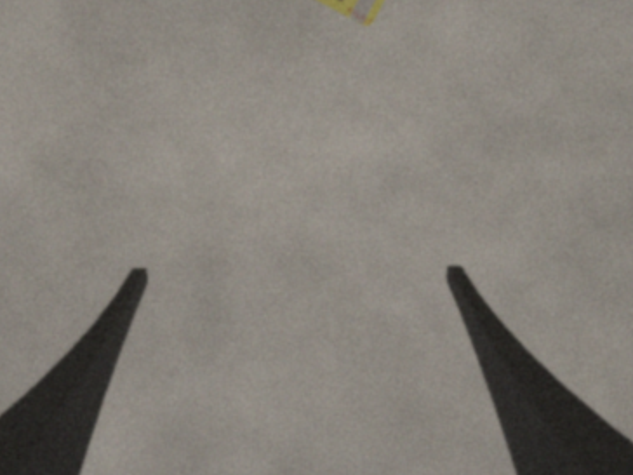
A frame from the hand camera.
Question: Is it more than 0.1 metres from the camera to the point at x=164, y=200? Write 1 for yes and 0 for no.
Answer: 1

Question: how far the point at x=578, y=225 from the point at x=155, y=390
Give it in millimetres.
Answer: 178

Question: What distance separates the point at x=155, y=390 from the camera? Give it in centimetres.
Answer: 22.9

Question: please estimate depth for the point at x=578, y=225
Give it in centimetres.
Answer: 23.0

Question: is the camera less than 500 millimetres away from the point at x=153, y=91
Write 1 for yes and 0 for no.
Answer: 1

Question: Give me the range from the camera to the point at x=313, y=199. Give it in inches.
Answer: 8.8

